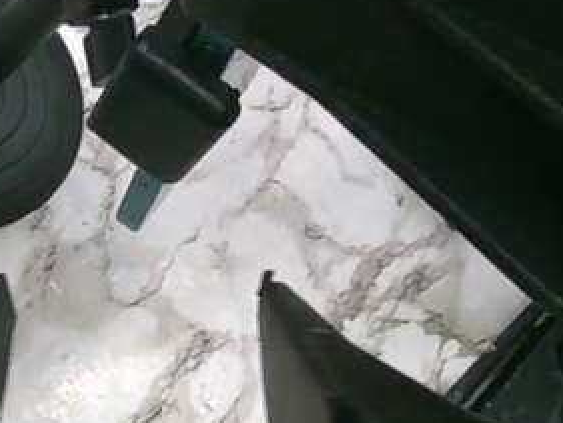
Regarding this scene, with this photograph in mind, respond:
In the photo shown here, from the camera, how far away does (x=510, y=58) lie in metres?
0.106

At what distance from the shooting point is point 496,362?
497 millimetres

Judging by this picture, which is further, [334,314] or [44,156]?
[334,314]

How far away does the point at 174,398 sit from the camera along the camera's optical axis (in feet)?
1.170

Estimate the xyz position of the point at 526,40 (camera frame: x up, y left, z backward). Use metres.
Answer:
(0.022, -0.031, -0.106)

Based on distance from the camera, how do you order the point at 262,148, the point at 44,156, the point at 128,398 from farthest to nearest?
1. the point at 262,148
2. the point at 128,398
3. the point at 44,156

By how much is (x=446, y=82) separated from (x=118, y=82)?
0.070 meters

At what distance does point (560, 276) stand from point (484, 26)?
3.7 centimetres

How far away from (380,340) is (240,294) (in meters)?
0.095

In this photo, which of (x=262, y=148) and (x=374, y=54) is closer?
(x=374, y=54)

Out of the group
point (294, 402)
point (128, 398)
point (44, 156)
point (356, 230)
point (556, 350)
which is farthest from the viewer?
point (556, 350)

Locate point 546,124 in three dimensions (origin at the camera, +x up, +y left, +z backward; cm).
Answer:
(1.2, -3.5, -11.1)

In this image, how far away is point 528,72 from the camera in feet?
0.345

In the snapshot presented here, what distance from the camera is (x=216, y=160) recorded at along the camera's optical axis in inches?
15.39

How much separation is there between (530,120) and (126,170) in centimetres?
26.8

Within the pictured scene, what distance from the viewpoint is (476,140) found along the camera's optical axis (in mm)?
119

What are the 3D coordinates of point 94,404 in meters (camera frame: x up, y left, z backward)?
(-0.083, 0.081, -0.331)

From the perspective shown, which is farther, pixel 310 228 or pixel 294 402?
pixel 310 228

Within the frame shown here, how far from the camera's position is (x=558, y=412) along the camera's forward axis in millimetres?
524

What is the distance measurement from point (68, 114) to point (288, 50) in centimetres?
22.5

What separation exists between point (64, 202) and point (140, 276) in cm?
4.9

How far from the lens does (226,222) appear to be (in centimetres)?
38.9

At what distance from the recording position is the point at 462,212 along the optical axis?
0.119m
